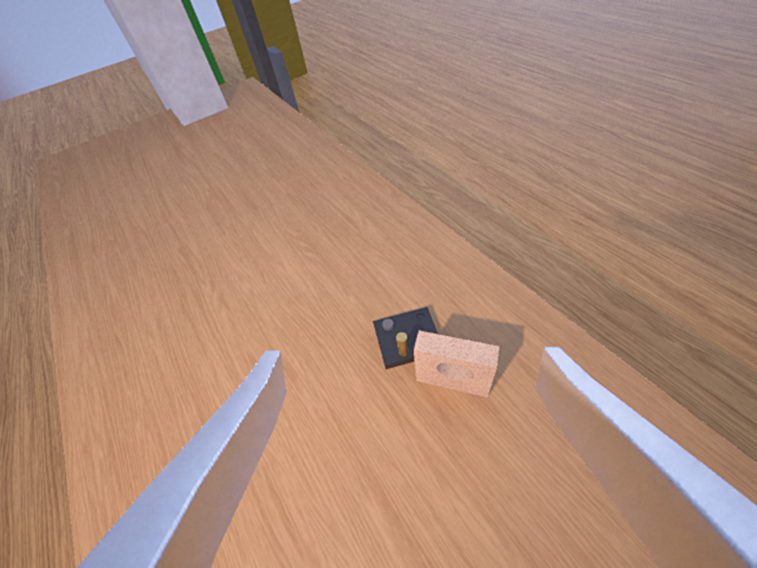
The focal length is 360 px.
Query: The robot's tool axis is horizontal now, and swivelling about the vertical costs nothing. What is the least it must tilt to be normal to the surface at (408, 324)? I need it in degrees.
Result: 90°
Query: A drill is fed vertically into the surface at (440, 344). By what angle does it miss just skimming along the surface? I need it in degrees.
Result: 90°
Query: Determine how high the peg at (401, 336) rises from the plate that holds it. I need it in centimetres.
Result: 5 cm
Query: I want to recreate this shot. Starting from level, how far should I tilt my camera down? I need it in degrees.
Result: 51°
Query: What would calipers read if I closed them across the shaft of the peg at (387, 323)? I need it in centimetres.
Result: 2 cm
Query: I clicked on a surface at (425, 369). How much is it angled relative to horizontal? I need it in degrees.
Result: 90°
